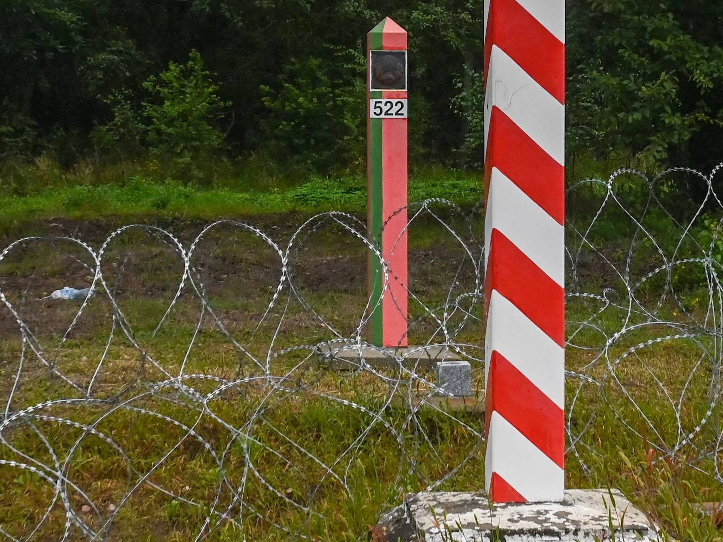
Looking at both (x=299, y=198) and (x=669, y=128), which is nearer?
(x=669, y=128)

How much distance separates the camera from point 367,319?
691cm

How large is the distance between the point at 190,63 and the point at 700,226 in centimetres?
1243

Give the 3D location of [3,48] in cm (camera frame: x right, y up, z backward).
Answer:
(-700, 434, -2055)

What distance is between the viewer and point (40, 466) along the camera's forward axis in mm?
4084

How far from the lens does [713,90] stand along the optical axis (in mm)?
10758

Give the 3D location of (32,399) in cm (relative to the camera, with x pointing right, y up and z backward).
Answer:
(-170, -67, -548)

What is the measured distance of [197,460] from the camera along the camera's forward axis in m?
4.73

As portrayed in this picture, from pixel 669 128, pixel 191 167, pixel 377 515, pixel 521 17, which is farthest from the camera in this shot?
pixel 191 167

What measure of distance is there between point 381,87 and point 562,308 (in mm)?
3168

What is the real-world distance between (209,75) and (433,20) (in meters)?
6.39

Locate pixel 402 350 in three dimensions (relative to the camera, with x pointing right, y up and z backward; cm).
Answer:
(23, -46, -612)

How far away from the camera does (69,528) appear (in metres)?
3.55

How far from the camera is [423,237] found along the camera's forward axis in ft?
39.6

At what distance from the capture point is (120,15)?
74.7 ft

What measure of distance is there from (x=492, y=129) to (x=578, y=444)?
6.20 feet

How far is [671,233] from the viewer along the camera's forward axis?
34.6 feet

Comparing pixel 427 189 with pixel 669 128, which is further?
pixel 427 189

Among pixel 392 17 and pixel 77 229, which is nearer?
pixel 77 229

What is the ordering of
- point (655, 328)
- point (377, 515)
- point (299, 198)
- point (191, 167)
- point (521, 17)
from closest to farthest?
1. point (521, 17)
2. point (377, 515)
3. point (655, 328)
4. point (299, 198)
5. point (191, 167)

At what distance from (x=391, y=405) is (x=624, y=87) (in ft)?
20.5

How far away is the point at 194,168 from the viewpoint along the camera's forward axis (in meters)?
18.3

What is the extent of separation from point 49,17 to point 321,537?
18427 mm
